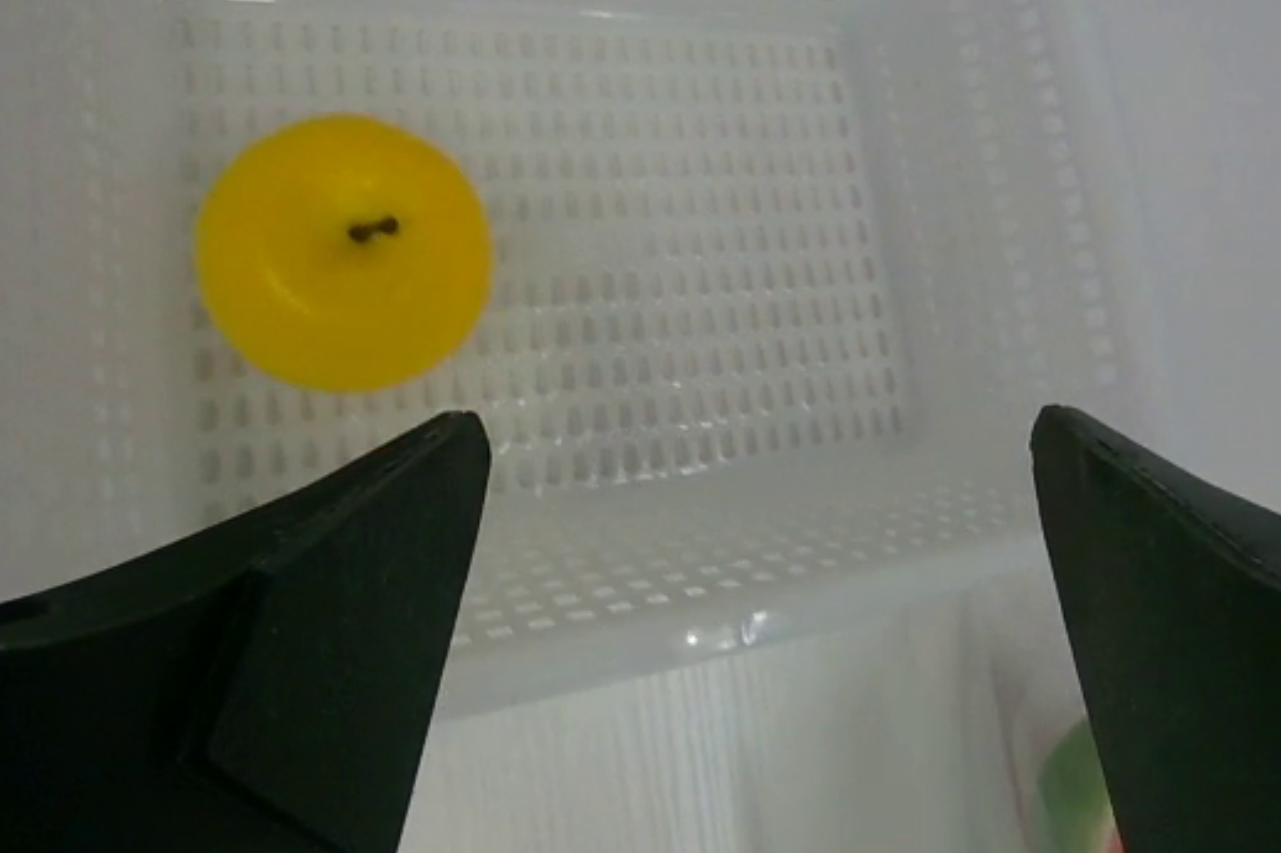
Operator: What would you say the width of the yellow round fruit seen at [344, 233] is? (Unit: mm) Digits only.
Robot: 74
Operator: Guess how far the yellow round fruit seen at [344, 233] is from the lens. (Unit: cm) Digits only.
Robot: 25.3
